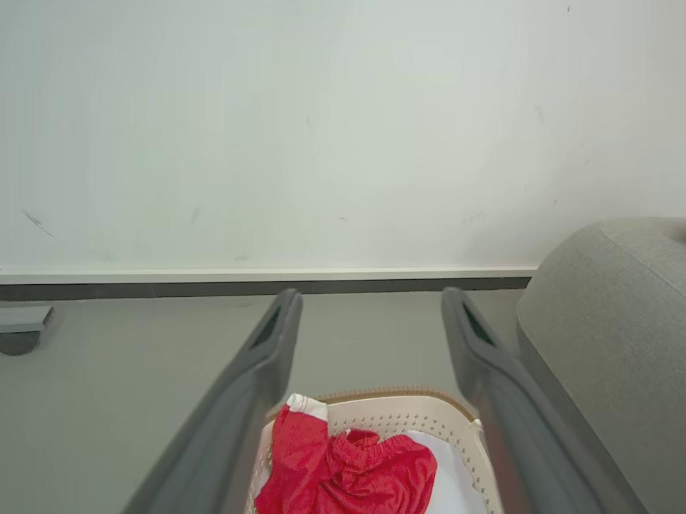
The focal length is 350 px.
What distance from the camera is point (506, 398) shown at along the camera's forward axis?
6.7 cm

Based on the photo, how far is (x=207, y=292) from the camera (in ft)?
2.53

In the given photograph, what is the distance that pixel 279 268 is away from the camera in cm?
76.7

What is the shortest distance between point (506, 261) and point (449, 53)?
0.51 meters

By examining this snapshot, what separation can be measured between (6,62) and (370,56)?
525 mm

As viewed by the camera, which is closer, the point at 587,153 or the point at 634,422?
the point at 634,422

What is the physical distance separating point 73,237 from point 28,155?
0.507 feet

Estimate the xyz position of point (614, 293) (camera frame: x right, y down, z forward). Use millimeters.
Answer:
(380, 51, 458)

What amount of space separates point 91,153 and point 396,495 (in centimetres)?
68.1

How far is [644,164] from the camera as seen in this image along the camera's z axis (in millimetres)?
746

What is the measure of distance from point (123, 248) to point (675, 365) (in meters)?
0.89

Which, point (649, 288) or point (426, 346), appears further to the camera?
point (426, 346)

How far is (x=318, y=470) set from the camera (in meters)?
0.40

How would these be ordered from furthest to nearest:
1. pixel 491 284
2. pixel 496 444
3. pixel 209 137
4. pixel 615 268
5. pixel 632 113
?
pixel 491 284 > pixel 632 113 > pixel 209 137 > pixel 615 268 > pixel 496 444

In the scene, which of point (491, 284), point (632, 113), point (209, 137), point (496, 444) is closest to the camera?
point (496, 444)

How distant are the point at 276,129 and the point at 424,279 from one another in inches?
18.80

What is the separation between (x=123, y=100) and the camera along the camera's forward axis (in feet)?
1.81

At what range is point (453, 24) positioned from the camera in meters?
0.55

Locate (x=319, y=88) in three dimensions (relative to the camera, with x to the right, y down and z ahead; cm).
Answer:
(-3.8, -27.4, 57.8)

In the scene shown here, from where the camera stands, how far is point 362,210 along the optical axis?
71.6 centimetres

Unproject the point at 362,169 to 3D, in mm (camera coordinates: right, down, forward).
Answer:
(38, -165, 668)

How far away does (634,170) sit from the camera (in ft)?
2.46

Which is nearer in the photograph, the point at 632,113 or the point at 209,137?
the point at 209,137
